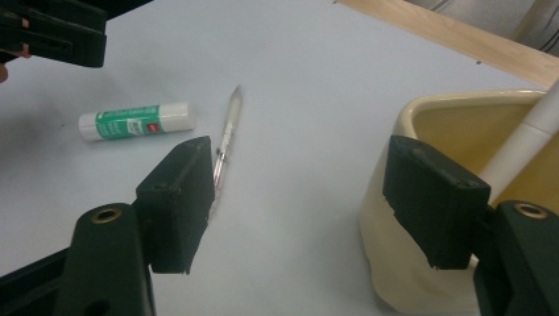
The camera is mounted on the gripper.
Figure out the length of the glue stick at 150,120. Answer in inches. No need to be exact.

4 inches

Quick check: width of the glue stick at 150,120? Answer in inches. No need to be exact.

1 inch

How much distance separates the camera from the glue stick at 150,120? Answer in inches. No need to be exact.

10 inches

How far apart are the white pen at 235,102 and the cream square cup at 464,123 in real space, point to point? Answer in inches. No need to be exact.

8 inches

